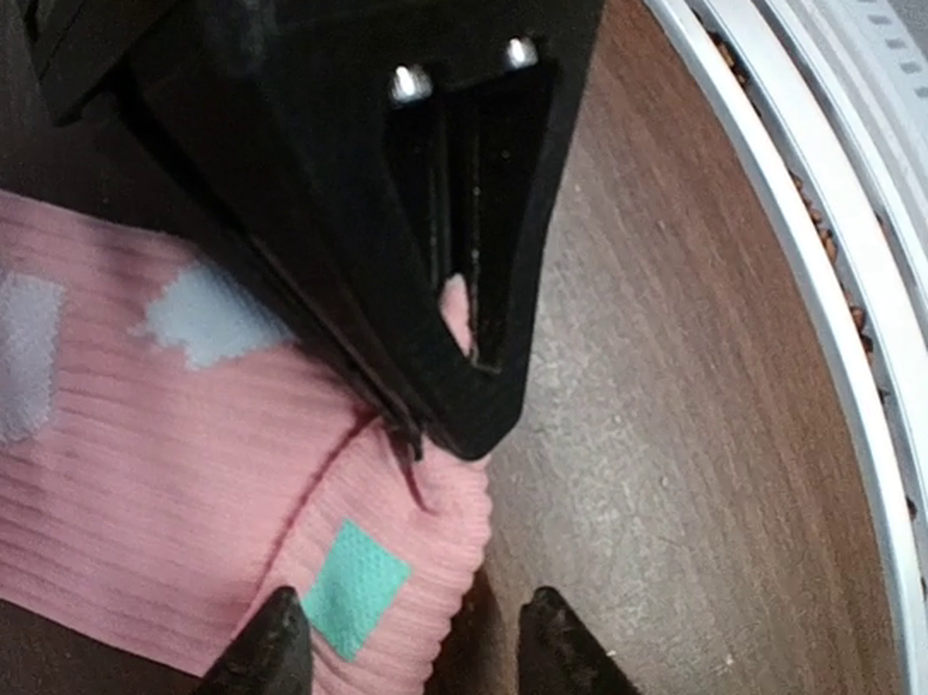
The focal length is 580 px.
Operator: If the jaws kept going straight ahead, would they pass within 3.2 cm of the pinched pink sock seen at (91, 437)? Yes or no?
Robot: No
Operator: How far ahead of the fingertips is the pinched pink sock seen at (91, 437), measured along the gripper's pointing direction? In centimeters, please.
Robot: 2.0 cm
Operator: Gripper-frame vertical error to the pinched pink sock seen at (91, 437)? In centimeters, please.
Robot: Up by 2.2 cm
